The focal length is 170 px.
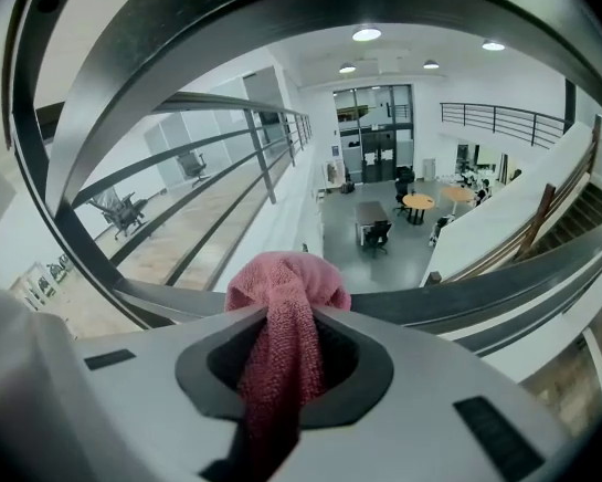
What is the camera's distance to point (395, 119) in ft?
18.778

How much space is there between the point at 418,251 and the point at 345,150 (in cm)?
521.6

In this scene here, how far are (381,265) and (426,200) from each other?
2677 mm

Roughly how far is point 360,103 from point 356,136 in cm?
144.8

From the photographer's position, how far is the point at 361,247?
4.802 meters

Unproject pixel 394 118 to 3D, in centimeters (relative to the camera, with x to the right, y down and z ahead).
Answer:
(416.5, -514.4, 570.5)

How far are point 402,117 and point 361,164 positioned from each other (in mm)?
2811

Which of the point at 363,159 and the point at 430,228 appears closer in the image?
the point at 430,228

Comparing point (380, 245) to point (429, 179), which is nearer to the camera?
point (380, 245)

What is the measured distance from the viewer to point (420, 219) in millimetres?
5006

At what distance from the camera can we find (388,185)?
7177 millimetres

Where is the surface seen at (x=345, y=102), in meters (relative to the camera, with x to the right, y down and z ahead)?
(1.945, -5.718, 5.607)

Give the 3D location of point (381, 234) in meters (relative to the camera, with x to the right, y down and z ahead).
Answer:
(2.158, -0.136, 4.309)

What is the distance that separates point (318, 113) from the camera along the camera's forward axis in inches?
227.11

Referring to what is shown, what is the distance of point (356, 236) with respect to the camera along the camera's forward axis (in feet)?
17.053

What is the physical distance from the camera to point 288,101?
3.315 meters

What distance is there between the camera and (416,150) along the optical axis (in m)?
6.043

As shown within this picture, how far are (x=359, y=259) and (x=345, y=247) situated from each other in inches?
24.27

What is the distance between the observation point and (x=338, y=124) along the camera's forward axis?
20.120 feet

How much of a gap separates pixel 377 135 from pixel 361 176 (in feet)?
6.570
